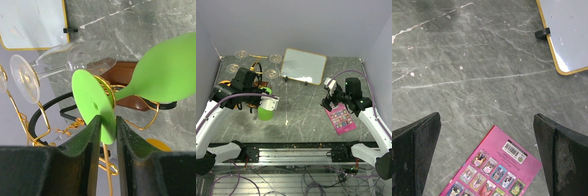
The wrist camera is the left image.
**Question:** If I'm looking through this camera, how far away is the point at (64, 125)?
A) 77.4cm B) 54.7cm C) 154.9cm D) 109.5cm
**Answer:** A) 77.4cm

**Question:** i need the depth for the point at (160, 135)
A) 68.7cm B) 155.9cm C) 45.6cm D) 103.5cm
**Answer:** C) 45.6cm

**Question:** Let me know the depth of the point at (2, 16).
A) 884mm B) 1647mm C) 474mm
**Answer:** C) 474mm

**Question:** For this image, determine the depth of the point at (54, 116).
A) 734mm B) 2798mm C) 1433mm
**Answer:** A) 734mm

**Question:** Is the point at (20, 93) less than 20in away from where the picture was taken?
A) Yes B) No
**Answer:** B) No

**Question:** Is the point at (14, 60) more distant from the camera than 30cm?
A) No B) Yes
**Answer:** A) No

